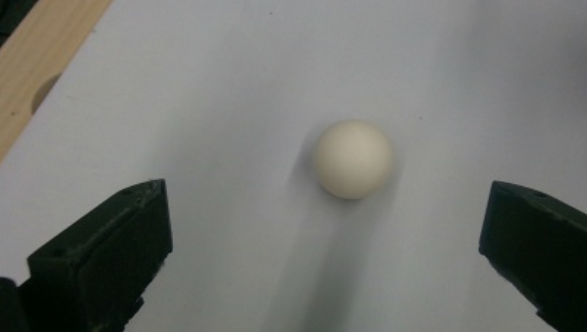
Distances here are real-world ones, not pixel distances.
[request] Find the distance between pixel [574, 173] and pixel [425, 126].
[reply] Straight line: 8.2 cm.
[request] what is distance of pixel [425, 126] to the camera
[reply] Around 18.8 cm.
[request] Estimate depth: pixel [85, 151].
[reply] Somewhere near 20.4 cm.
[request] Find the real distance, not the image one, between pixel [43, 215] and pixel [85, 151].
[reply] Approximately 4.5 cm.
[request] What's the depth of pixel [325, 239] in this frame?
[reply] Maybe 17.1 cm.
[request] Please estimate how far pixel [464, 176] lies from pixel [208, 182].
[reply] About 14.7 cm.
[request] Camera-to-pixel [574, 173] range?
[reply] It's roughly 17.1 cm from the lens.
